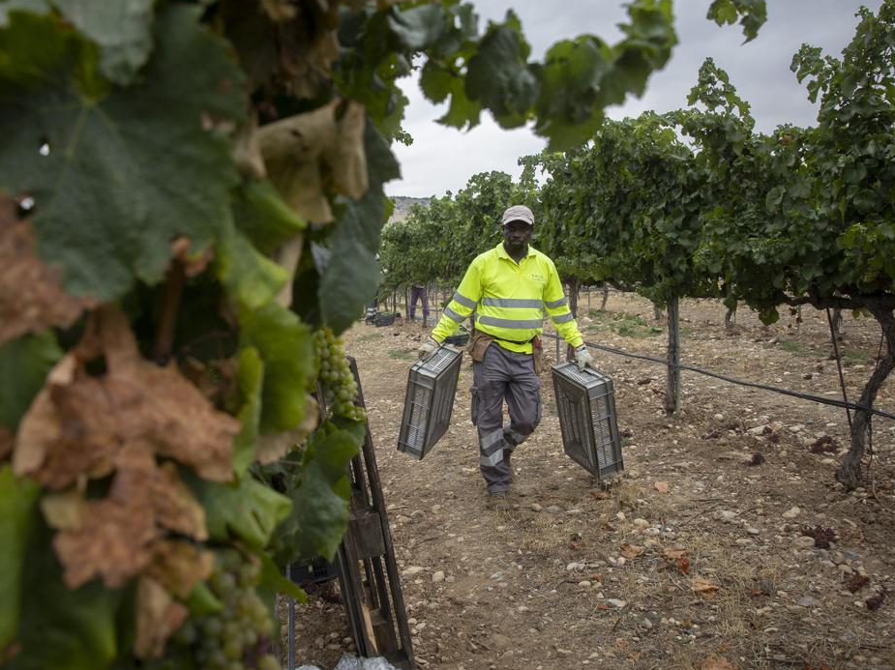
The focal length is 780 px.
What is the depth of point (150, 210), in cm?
124.0
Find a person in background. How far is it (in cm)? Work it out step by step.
Pixel: (508, 340)
Opposite edges: (494, 498), (518, 206)
Apparent size = sqrt((518 - 494)^2 + (498 - 206)^2) = 293 px
True size: about 177.5 cm
Depth = focal length * true size / apparent size = 780 * 177.5 / 293 = 472.5 cm
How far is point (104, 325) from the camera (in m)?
1.252
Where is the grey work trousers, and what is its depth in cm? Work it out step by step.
Pixel: (489, 410)
Opposite edges: (494, 492), (508, 351)
Apparent size = sqrt((508 - 494)^2 + (492 - 351)^2) = 142 px
True size: about 87.3 cm
Depth = focal length * true size / apparent size = 780 * 87.3 / 142 = 479.5 cm
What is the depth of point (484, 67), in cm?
147.0
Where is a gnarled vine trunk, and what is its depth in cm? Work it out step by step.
Pixel: (867, 398)
Opposite edges: (847, 486), (893, 312)
Apparent size = sqrt((893 - 847)^2 + (486 - 312)^2) = 180 px
True size: about 105.8 cm
Depth = focal length * true size / apparent size = 780 * 105.8 / 180 = 458.5 cm
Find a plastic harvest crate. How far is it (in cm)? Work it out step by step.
Pixel: (587, 419)
Opposite edges: (570, 363), (606, 476)
Apparent size = sqrt((606 - 570)^2 + (476 - 363)^2) = 119 px
True size: about 70.2 cm
Depth = focal length * true size / apparent size = 780 * 70.2 / 119 = 460.1 cm
